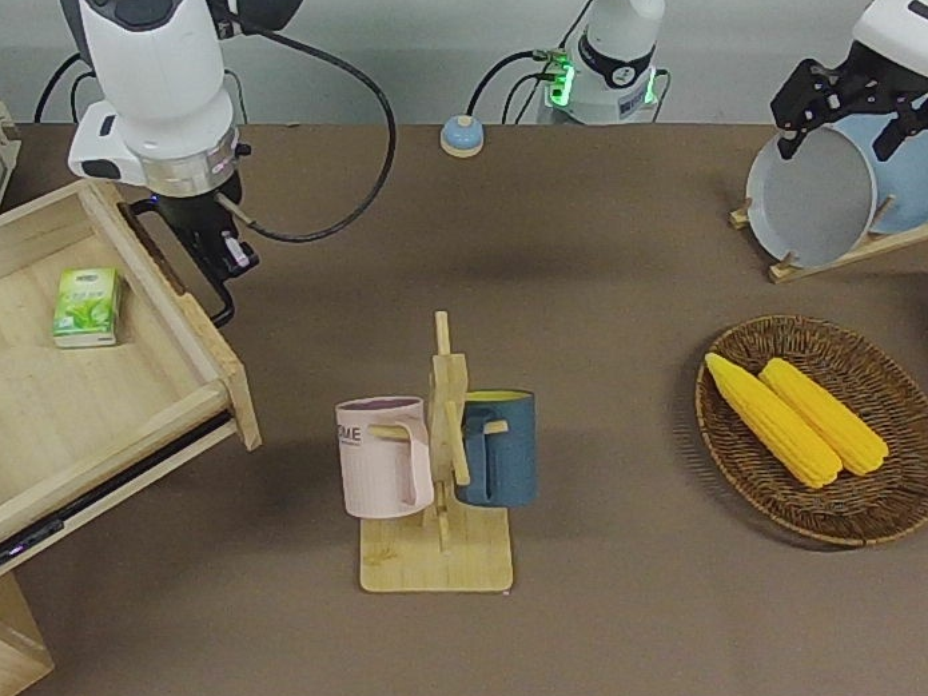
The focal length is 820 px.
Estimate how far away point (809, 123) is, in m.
0.723
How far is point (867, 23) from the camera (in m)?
0.592
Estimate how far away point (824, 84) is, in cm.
68.3
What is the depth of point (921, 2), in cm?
58.5
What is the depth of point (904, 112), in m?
0.706
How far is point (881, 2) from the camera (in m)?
0.593
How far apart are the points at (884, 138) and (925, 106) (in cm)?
4.2
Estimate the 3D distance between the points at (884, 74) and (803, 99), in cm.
6.3
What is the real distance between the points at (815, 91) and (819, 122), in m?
0.042
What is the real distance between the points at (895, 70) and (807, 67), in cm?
6.7
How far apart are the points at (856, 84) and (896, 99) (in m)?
0.039
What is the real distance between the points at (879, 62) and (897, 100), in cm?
5.8
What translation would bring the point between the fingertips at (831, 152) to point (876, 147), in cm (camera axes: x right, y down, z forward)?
4.3, -0.5, -0.1
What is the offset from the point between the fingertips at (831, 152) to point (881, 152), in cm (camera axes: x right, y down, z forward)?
4.4, 0.1, -0.7
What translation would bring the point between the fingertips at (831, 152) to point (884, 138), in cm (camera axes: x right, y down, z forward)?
4.3, -1.2, -1.3
